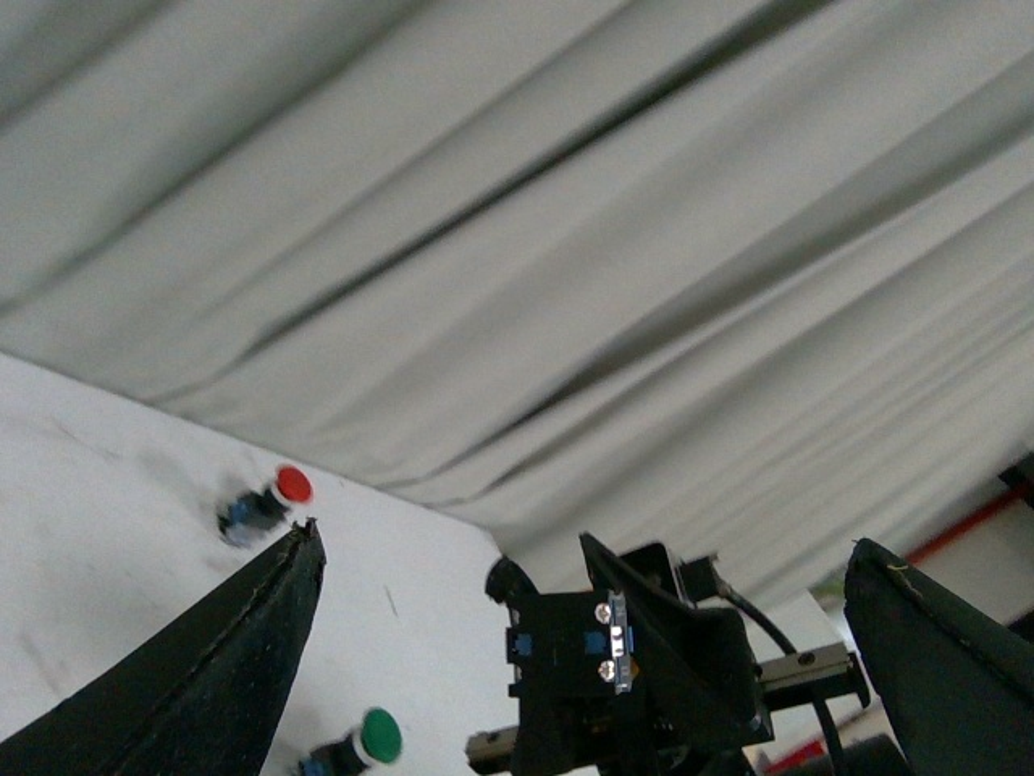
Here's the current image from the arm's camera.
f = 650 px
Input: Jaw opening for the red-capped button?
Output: Roughly 3.7 centimeters
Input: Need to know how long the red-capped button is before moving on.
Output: Roughly 8.2 centimeters
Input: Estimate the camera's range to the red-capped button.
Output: Roughly 53.7 centimeters
